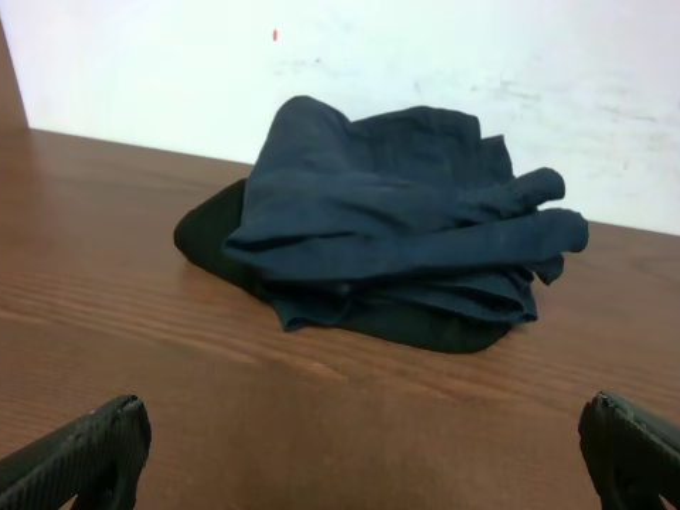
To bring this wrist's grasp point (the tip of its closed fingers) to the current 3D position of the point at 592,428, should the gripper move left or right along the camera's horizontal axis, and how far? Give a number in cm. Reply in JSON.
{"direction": "right", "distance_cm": 4.5}

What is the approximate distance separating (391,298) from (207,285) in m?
0.164

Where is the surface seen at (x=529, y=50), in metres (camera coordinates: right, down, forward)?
(0.216, -0.234, 0.512)

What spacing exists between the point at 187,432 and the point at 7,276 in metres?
0.231

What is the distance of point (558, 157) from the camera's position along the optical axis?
56.4 centimetres

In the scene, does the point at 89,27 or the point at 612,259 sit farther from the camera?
the point at 89,27

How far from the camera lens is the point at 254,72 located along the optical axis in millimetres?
581

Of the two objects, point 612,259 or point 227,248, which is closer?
point 227,248

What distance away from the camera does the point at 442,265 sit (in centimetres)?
31.7

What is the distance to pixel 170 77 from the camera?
605mm

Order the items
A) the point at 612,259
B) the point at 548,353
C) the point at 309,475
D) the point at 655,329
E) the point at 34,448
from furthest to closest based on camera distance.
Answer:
the point at 612,259 → the point at 655,329 → the point at 548,353 → the point at 309,475 → the point at 34,448

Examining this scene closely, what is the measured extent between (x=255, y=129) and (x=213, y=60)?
0.317 feet

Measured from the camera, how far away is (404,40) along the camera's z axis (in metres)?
0.532

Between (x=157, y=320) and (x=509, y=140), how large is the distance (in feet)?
1.478

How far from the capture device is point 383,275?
31.9 cm

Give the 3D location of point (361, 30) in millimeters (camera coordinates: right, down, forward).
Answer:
(26, -262, 534)

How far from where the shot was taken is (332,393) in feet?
1.030

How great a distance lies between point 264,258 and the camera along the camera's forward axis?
321 mm

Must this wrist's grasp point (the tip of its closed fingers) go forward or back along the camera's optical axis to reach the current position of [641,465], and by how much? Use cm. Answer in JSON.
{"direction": "back", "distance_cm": 2.3}

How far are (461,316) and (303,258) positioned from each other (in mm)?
126

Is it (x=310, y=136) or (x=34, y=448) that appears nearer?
(x=34, y=448)

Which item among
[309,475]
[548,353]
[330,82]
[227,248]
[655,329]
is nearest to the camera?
[309,475]

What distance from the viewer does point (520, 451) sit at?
28.4 centimetres

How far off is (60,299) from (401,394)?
0.904 ft

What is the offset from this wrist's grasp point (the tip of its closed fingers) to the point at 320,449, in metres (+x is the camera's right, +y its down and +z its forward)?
(-0.016, 0.083, 0.181)

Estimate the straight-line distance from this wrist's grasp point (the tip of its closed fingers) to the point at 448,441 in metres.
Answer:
0.220

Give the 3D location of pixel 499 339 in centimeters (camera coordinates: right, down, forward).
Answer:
(12.9, 6.8, 36.4)
